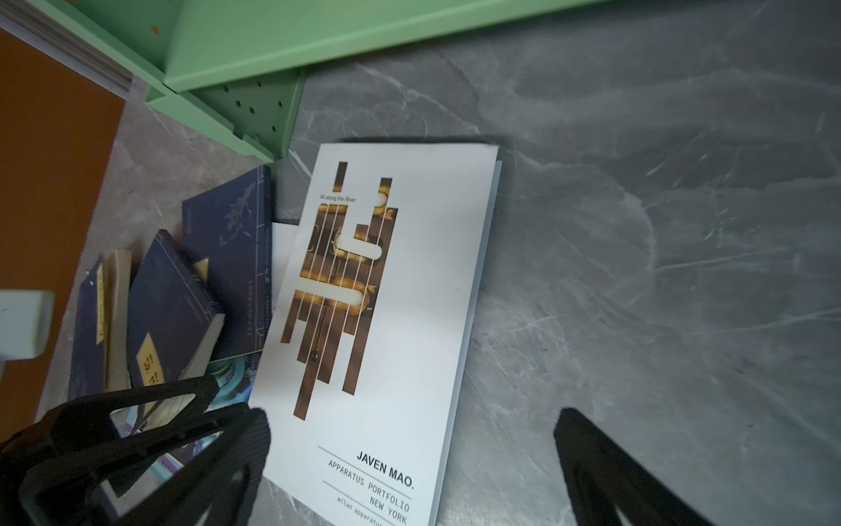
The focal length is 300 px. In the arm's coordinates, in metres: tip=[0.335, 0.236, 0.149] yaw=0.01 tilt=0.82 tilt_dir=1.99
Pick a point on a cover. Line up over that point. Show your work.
Cover: pixel (357, 382)
Going straight down, the gripper lands at: (479, 377)
Gap right in the picture ≈ -0.087 m
Gap up in the picture ≈ -0.003 m
Picture right, in the arm's axes = (cos(yaw), sin(yaw)) = (cos(0.01), sin(0.01)) = (1.000, 0.010)
Picture up, in the arm's axes = (-sin(yaw), cos(yaw)) = (-0.010, 1.000)
Move = gap right × picture right + gap up × picture up = -0.087 × (1.000, 0.010) + (-0.003) × (-0.010, 1.000) = (-0.087, -0.004) m
Target = tip + move = (0.335, 0.236) + (-0.087, -0.004) = (0.248, 0.232) m
Length of the move = √((-0.087)² + (-0.004)²) = 0.087 m
Already lined up (within 0.02 m)? 0.087 ≥ 0.02, so no
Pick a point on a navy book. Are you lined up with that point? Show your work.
Navy book: pixel (226, 225)
Going straight down, the gripper lands at: (479, 377)
Gap right in the picture ≈ -0.266 m
Gap up in the picture ≈ 0.143 m
Picture right, in the arm's axes = (cos(yaw), sin(yaw)) = (cos(0.01), sin(0.01)) = (1.000, 0.010)
Picture up, in the arm's axes = (-sin(yaw), cos(yaw)) = (-0.010, 1.000)
Move = gap right × picture right + gap up × picture up = -0.266 × (1.000, 0.010) + 0.143 × (-0.010, 1.000) = (-0.267, 0.140) m
Target = tip + move = (0.335, 0.236) + (-0.267, 0.140) = (0.068, 0.376) m
Length of the move = √((-0.267)² + 0.140²) = 0.301 m
Lined up (within 0.02 m)? 0.301 ≥ 0.02, so no
